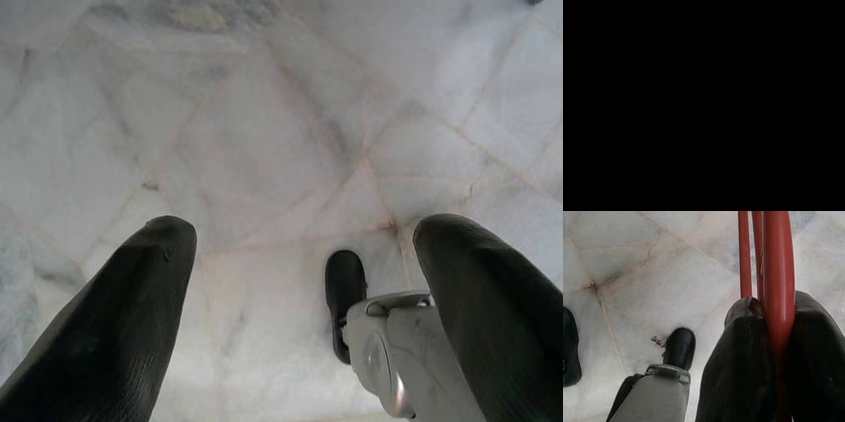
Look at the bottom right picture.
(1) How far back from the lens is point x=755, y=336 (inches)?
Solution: 2.5 in
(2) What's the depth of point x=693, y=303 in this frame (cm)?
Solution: 67.1 cm
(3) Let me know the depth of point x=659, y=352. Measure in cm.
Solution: 68.3 cm
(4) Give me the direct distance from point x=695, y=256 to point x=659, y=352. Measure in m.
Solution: 0.260 m
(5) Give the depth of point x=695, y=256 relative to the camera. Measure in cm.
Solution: 66.0 cm
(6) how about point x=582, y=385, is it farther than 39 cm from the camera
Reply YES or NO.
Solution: YES
